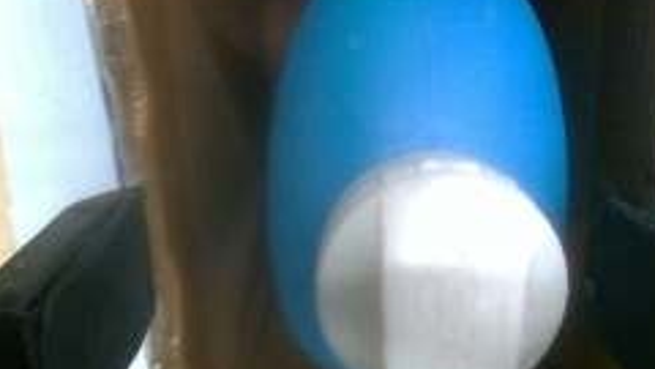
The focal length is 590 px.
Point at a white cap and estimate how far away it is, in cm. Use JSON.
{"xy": [440, 274], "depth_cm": 6.8}
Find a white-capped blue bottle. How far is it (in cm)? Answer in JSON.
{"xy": [418, 168], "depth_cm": 7.6}
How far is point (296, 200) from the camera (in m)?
0.096
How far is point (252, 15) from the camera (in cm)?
22.2
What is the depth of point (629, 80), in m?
0.109
